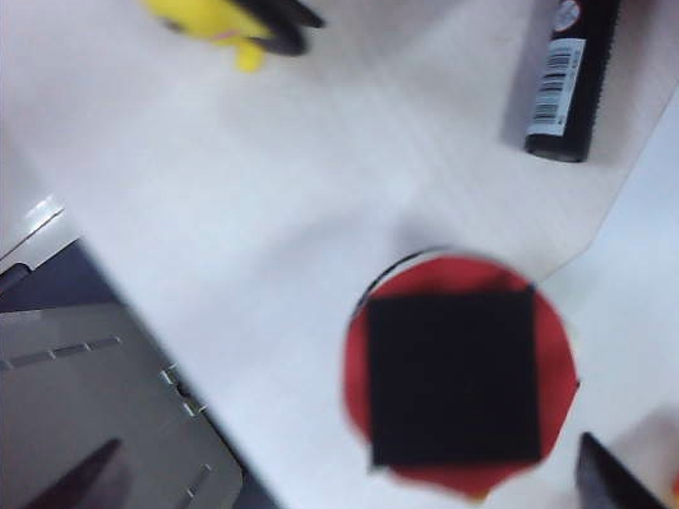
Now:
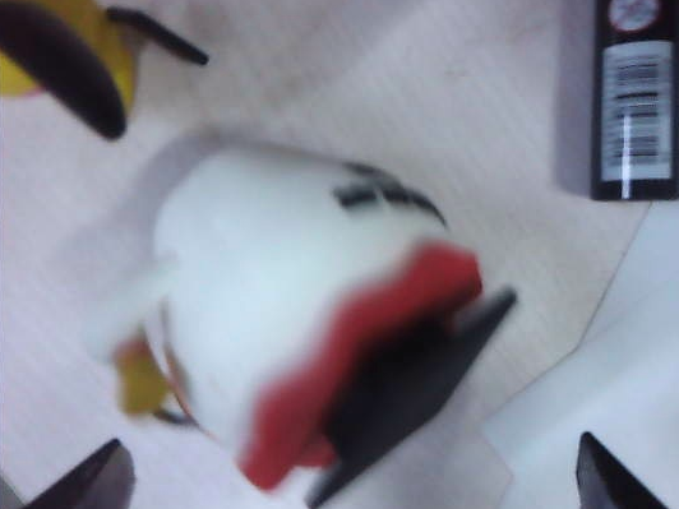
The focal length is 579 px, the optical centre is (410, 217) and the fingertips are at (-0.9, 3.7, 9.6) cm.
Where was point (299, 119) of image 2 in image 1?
[384, 71]
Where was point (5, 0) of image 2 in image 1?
out of view
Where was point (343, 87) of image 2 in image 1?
[418, 47]
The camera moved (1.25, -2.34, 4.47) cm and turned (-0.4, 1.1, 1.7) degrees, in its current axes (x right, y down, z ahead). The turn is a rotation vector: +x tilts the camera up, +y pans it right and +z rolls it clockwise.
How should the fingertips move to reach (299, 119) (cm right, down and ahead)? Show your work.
Match in image 1: (384, 71)
Lens distortion: small
With the camera's turn undone = (384, 71) rotated by (0.4, -1.1, -1.7) degrees = (368, 68)
Shift in x = 368 - 299 = 69 px
Pixels from centre = 368 - 410 = -42 px
Depth = (focal length × move right - pixels from centre × move ahead) / shift = (579 × 1.25 - (-42) × 4.47) / 69 = (723.75 - (-187.74)) / 69 = 911.49 / 69 = 13.2 cm
Right of the camera = (x - centre x) × depth / focal length = (299 - 410) × 13.2 / 579 = -2.5 cm
Down from the camera = (y - centre y) × depth / focal length = (119 - 217) × 13.2 / 579 = -2.2 cm
From the fingertips = (right, down, depth) - fingertips = (-2.5, -2.2, 13.2) - (-0.9, 3.7, 9.6) = (-1.6, -5.9, 3.6) cm
If I closed now, would that point be between the fingertips? no
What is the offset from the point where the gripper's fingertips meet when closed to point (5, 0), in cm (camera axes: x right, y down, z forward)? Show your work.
Match in image 1: out of view, so can't triangulate
Depth by eye ≈ 8.3 cm
Right of the camera = (x - centre x) × depth / focal length = (5 - 410) × 8.3 / 579 = -5.8 cm
Down from the camera = (y - centre y) × depth / focal length = (0 - 217) × 8.3 / 579 = -3.1 cm
From the fingertips = (right, down, depth) - fingertips = (-5.8, -3.1, 8.3) - (-0.9, 3.7, 9.6) = (-4.9, -6.8, -1.3) cm
If I closed now, would that point be between the fingertips? no
